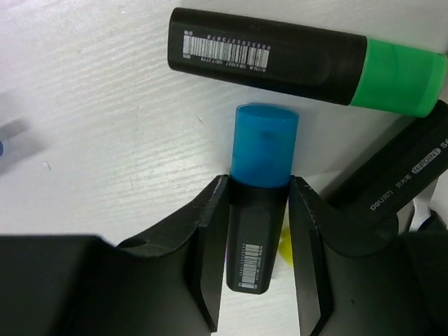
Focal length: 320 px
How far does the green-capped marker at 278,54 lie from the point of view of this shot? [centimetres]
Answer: 11.7
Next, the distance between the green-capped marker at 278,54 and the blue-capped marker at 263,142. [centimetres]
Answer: 3.4
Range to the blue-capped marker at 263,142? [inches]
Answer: 5.1
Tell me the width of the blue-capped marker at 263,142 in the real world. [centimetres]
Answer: 2.0
